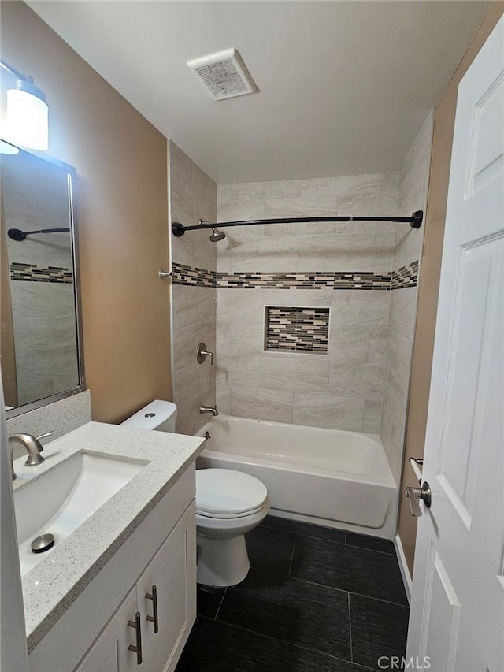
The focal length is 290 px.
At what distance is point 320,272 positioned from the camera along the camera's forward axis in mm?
2422

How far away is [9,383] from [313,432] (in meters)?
2.15

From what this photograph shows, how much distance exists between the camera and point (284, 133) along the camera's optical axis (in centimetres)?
171

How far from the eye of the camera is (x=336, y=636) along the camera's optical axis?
1.29 meters

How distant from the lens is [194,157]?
2.05 metres

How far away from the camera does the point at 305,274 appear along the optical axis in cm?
245

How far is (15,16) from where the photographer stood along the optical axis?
0.94m

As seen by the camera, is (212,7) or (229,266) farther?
(229,266)

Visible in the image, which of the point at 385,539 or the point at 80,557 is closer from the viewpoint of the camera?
the point at 80,557

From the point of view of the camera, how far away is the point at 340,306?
2404 mm

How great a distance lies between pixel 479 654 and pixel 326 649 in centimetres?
104

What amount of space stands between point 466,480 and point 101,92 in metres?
1.89

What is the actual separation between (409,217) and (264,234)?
111 centimetres

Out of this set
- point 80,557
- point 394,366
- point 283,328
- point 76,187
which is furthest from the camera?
point 283,328

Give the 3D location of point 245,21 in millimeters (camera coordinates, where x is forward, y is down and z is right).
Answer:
(1008, -1076, -23)

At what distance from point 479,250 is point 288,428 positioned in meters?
2.19

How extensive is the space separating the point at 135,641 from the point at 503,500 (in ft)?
3.25

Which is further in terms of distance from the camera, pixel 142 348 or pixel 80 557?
pixel 142 348

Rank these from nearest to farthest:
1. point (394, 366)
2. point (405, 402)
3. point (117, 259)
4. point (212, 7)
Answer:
point (212, 7) < point (117, 259) < point (405, 402) < point (394, 366)

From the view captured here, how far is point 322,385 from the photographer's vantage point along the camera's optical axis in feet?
8.23

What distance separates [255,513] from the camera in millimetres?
1450

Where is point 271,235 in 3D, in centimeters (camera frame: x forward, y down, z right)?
(249, -85, 16)

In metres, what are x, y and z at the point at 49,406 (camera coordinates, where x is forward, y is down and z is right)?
(1.12, 0.27, -0.77)
